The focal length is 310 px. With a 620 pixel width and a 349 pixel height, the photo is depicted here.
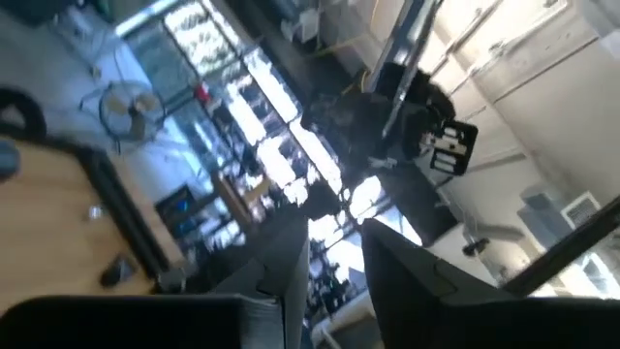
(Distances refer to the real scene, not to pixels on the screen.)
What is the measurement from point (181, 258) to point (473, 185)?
3869 millimetres

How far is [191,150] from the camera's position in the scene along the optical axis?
4.115 metres

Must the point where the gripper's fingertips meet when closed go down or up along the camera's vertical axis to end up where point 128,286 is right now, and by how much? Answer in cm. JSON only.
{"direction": "down", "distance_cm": 16.8}

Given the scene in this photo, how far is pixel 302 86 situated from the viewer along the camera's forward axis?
457.8 cm

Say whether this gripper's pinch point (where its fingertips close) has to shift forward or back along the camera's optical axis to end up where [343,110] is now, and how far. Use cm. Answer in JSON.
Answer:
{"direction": "forward", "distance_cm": 23.2}

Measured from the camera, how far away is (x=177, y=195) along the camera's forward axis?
2442 mm

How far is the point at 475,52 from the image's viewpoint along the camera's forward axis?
2657mm

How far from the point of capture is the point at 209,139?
418.3cm

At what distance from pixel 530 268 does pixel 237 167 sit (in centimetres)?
384.4

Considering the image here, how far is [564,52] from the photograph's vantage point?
2.102m

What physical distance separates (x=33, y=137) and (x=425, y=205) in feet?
14.597

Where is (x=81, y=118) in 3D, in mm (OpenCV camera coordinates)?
(-1935, -494, 2612)

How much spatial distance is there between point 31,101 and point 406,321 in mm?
695

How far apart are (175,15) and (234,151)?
221.8 cm

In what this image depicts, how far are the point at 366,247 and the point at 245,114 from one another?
14.580 feet

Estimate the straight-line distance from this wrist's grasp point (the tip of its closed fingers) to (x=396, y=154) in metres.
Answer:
0.219

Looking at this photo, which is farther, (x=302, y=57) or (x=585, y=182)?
(x=302, y=57)

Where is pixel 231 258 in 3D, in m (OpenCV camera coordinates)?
(-0.160, 0.159, 0.618)

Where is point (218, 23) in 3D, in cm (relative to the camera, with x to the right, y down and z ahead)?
(-136.6, -224.3, 455.2)

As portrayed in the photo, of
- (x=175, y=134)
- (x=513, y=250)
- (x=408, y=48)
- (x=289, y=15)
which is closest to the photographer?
(x=408, y=48)

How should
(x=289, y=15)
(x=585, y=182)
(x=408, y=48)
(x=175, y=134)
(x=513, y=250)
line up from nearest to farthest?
(x=408, y=48)
(x=585, y=182)
(x=513, y=250)
(x=175, y=134)
(x=289, y=15)

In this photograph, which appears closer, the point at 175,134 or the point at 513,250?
the point at 513,250

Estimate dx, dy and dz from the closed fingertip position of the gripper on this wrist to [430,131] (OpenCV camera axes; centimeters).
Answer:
(11.3, -6.7, 21.4)

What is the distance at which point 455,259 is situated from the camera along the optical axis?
13.917ft

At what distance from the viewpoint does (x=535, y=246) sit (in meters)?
3.398

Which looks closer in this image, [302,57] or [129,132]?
[129,132]

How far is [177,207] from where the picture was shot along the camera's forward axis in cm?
239.2
